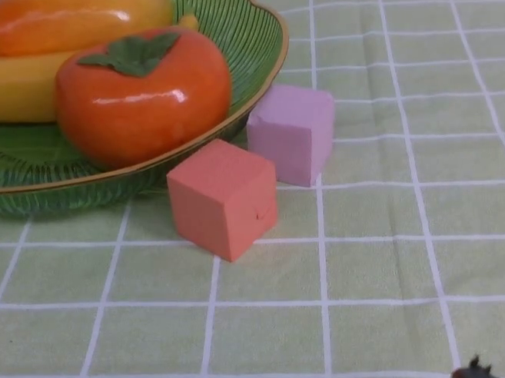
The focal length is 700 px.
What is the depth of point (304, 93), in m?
0.349
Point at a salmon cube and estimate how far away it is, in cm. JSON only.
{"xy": [223, 196], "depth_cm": 29.3}
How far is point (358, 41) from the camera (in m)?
0.452
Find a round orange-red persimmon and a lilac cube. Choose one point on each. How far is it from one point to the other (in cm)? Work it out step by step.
Round orange-red persimmon: at (142, 101), depth ~ 31.6 cm
Lilac cube: at (293, 133), depth ~ 33.1 cm
Gap in the image plane ~ 7.1 cm
Depth gap = 33.1 - 31.6 = 1.5 cm
Total distance = sqrt(gap in the image plane**2 + depth gap**2) = sqrt(7.1**2 + 1.5**2) = 7.3 cm
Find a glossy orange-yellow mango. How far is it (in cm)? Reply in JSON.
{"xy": [72, 10], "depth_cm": 38.0}
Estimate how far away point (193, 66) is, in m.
0.326
